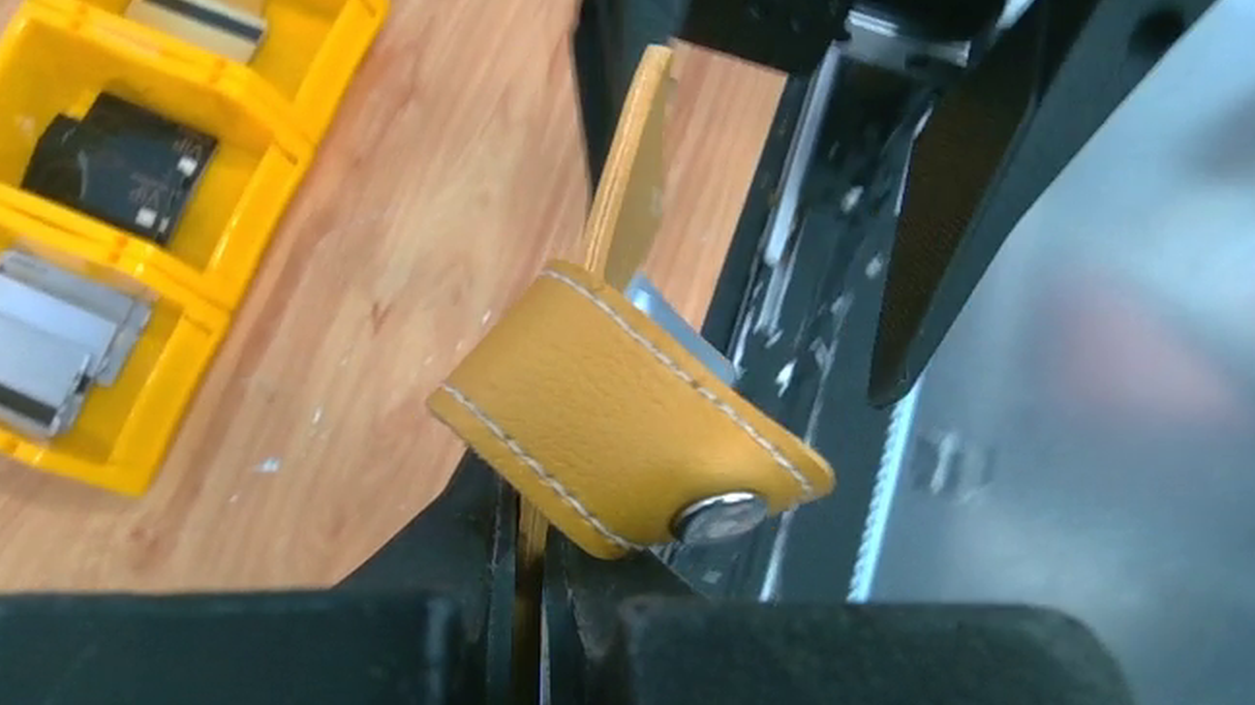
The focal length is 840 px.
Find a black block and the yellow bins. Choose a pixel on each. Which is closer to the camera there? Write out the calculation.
Black block: pixel (119, 167), depth ≈ 53.2 cm
Yellow bins: pixel (109, 458), depth ≈ 46.4 cm
Depths: 46.4 < 53.2
Closer: yellow bins
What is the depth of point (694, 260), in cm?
58.3
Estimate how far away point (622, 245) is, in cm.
11.9
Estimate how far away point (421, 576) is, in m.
0.09
